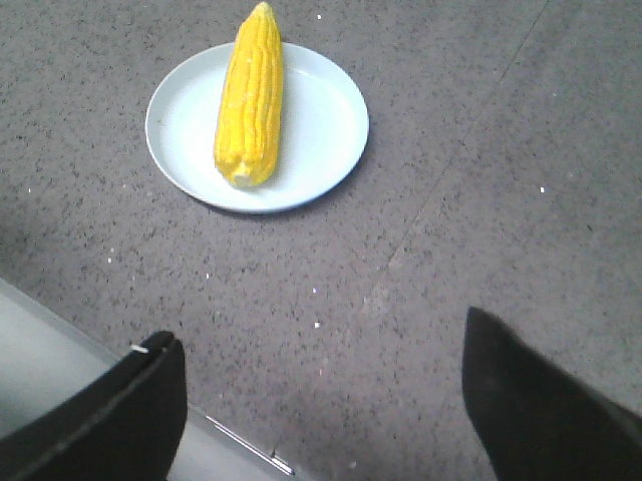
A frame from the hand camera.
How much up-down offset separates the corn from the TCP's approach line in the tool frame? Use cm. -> 1.1 cm up.
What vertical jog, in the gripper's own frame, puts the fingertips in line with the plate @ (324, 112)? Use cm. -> 1.4 cm up.
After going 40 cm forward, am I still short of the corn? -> No.
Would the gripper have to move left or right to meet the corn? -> Left.
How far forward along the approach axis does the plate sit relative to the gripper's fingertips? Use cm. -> Around 35.0 cm.
